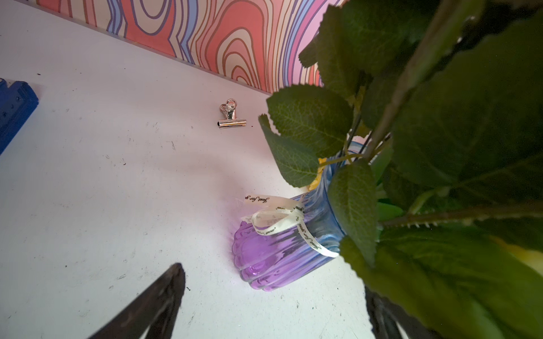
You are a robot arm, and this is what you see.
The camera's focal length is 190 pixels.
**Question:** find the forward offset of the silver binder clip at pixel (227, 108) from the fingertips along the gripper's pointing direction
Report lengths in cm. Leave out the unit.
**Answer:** 35.0

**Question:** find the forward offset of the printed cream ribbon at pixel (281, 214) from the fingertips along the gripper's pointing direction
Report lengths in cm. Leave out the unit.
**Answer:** 7.6

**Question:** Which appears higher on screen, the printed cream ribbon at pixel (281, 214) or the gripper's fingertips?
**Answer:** the printed cream ribbon at pixel (281, 214)

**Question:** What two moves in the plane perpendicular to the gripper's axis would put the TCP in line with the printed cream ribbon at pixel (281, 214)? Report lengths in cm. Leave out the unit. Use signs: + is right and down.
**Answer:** [0.9, 2.8]

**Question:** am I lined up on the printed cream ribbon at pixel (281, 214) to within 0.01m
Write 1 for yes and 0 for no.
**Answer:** 0

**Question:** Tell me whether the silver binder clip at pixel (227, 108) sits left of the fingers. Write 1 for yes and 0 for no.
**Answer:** 1

